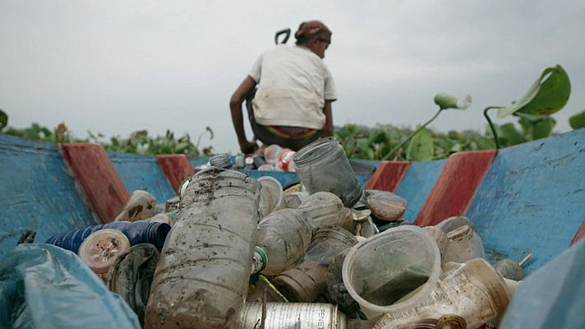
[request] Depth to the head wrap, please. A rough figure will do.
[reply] 12 feet
